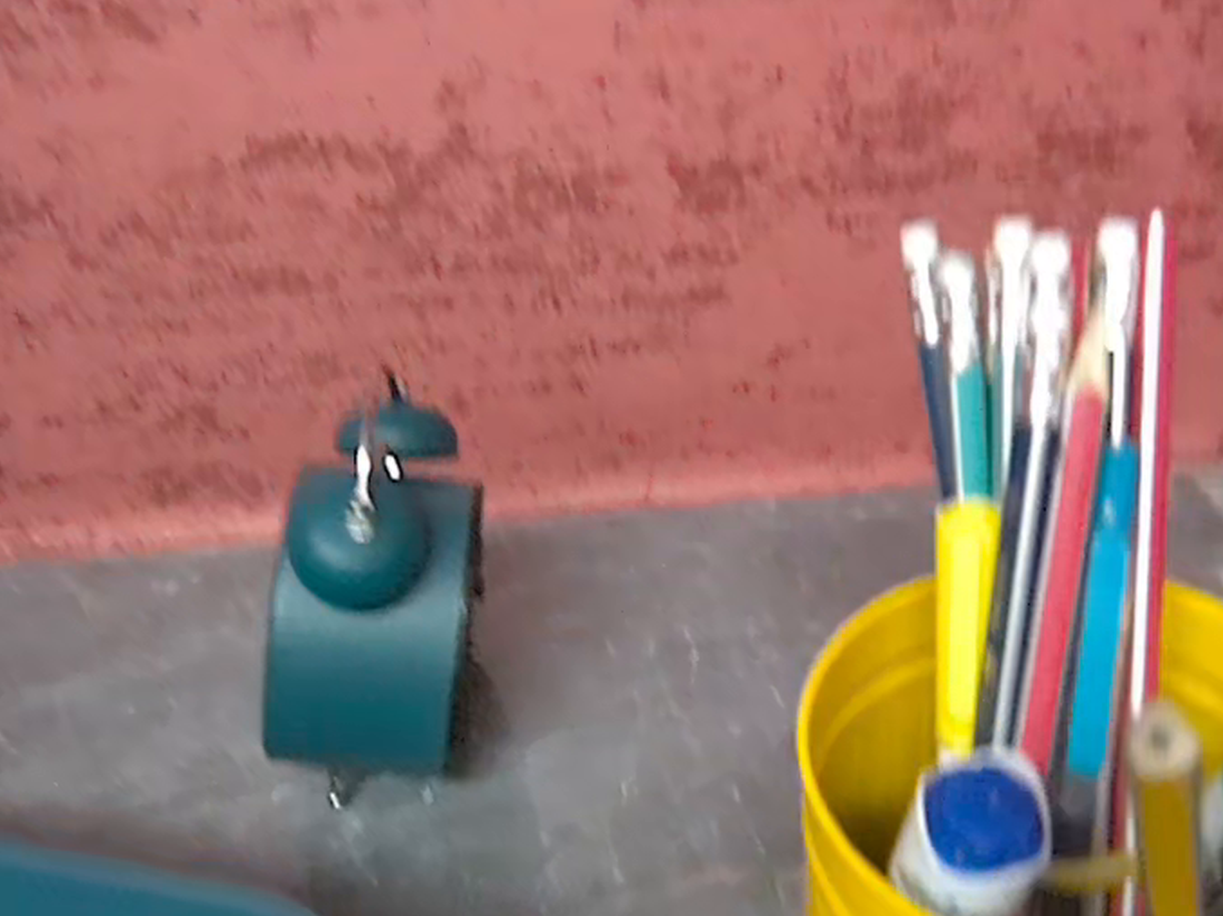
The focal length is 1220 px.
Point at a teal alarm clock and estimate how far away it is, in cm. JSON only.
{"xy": [374, 615], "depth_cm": 32.8}
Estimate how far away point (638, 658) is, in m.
0.413
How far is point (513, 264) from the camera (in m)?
0.466
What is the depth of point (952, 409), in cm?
22.3
